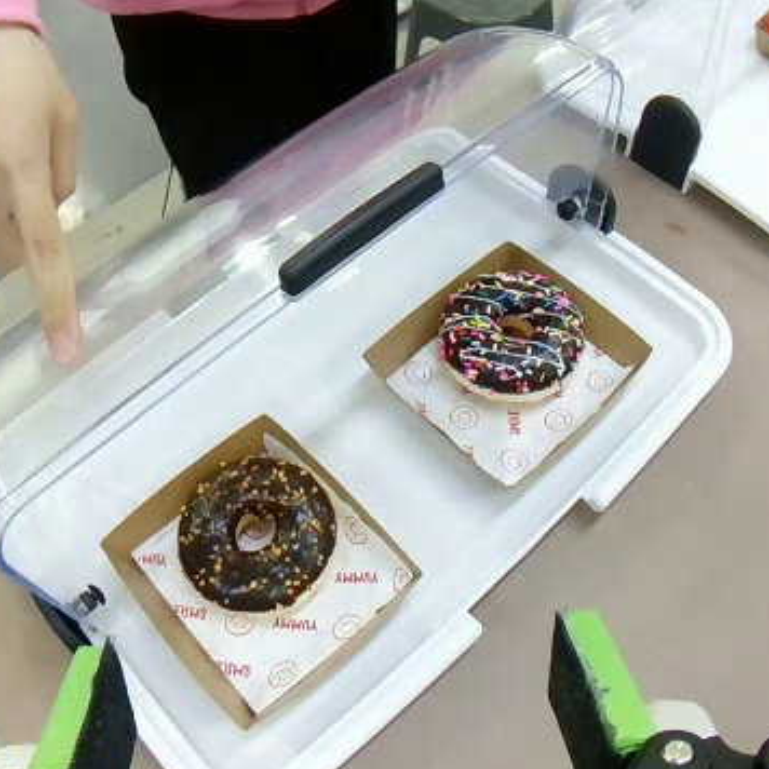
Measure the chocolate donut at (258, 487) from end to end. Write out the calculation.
Real size: about 9.0 cm
Opposite edges: (258, 456), (258, 612)
Apparent size = 612 - 456 = 156 px
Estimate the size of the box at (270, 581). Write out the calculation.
Real size: about 14.7 cm
Opposite edges: (176, 476), (341, 662)
Apparent size = sqrt((341 - 176)^2 + (662 - 476)^2) = 249 px
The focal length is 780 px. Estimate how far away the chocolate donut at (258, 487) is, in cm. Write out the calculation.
Depth = focal length * real size / apparent size = 780 * 9.0 / 156 = 45.0 cm
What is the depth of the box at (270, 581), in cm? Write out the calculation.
Depth = focal length * real size / apparent size = 780 * 14.7 / 249 = 46.0 cm
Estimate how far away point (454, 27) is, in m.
1.569
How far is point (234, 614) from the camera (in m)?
0.446
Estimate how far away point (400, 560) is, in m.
0.447
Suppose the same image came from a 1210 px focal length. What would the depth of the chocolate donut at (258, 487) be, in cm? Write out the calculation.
Depth = focal length * real size / apparent size = 1210 * 9.0 / 156 = 69.8 cm
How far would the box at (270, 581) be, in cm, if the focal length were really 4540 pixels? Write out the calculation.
Depth = focal length * real size / apparent size = 4540 * 14.7 / 249 = 268.0 cm
